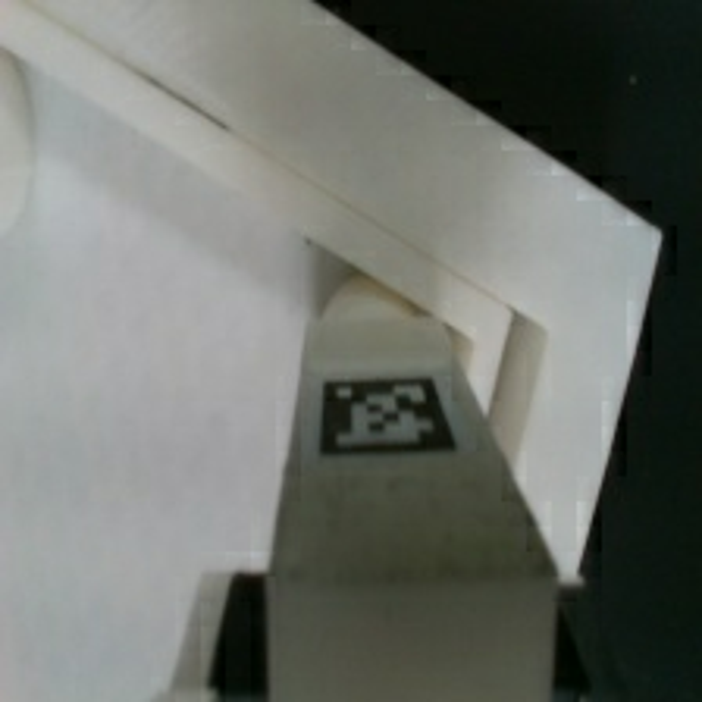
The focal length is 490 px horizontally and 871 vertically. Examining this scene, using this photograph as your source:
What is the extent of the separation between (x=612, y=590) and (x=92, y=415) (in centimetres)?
15.8

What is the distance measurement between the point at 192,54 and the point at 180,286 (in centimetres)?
4.4

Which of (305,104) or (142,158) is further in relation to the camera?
(142,158)

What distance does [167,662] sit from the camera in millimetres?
154

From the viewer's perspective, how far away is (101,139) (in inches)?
5.30

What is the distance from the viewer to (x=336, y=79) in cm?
10.7

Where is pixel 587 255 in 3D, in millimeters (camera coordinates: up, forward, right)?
(12, 114, 53)

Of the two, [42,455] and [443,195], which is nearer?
[443,195]

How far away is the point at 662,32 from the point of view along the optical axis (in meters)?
0.13

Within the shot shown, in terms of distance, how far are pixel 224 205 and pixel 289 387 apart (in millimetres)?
34

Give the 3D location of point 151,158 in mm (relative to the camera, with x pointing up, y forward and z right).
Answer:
(29, 135, -56)

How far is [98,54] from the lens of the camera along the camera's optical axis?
0.11 meters

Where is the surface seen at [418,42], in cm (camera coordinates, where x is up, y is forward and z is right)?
(4.6, 13.3, 1.7)

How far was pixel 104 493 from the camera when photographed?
147 mm

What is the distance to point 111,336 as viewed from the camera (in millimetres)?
142

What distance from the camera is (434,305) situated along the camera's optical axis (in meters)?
0.12

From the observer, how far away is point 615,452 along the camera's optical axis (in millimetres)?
147

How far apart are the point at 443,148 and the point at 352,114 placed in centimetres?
2.1

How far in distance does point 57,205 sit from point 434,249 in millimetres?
103

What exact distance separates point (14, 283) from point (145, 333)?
0.122 feet

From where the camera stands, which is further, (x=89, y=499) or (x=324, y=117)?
(x=89, y=499)
